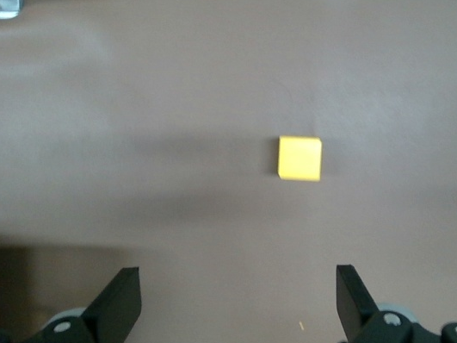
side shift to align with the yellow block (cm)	6 right
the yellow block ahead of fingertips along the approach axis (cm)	24
